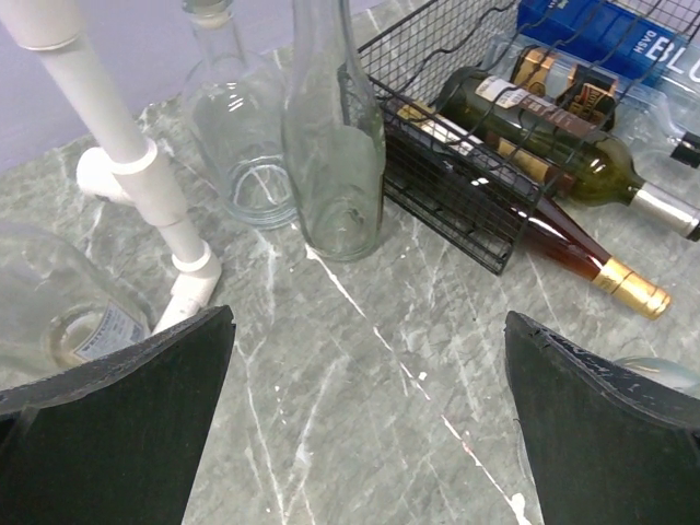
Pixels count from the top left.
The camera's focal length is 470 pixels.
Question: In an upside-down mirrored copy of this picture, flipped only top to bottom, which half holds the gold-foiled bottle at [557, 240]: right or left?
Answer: right

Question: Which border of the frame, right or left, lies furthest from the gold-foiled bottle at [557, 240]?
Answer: left

